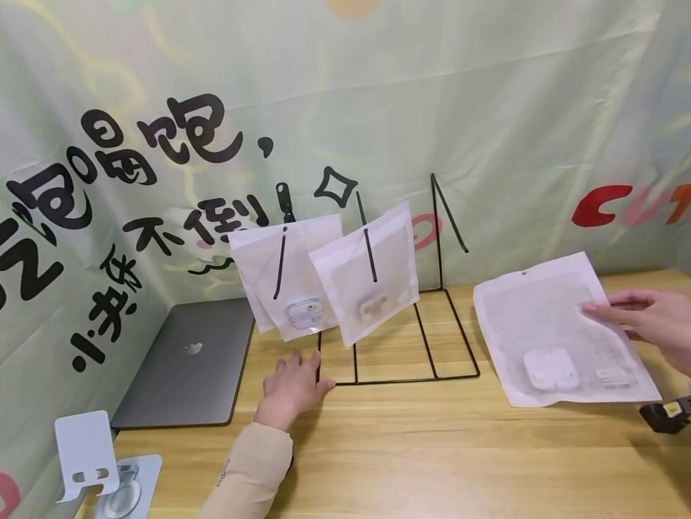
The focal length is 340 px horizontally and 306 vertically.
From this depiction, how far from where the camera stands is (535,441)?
46.4 cm

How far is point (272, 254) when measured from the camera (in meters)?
0.479

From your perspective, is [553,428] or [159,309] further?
[159,309]

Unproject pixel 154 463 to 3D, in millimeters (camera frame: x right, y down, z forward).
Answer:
(-285, 338, 477)

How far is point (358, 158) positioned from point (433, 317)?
1.144 ft

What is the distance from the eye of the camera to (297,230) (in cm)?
47.5

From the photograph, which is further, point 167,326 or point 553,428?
point 167,326

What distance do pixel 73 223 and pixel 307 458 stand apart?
0.506 meters

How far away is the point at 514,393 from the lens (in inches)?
20.07

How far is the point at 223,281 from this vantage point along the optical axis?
0.709 meters

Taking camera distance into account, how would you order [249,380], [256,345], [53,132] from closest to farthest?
[53,132]
[249,380]
[256,345]

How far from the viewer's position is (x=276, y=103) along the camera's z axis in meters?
0.447

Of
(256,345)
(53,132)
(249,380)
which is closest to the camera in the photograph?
(53,132)

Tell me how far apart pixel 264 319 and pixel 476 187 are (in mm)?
416

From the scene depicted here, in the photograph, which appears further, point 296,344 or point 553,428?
point 296,344

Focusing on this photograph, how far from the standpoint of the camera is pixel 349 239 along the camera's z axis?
0.441 meters

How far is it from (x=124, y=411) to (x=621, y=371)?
0.736 m

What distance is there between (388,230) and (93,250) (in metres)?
0.463

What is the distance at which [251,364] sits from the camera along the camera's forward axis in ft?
2.022

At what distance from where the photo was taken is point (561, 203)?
0.562 meters

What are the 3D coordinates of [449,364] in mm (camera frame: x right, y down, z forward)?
(167, 187, 564)

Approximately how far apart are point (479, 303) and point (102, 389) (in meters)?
0.626

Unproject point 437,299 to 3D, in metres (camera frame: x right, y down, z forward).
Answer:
(0.178, 0.087, 0.682)
